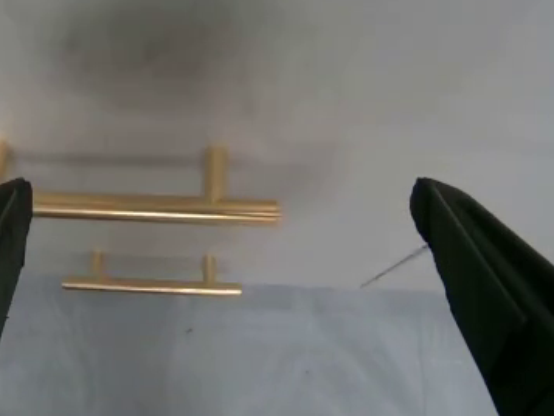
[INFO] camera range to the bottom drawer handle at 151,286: 16in
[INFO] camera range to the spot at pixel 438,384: 24in
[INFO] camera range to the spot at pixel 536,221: 13in
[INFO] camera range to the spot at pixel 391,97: 8in
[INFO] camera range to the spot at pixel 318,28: 6in
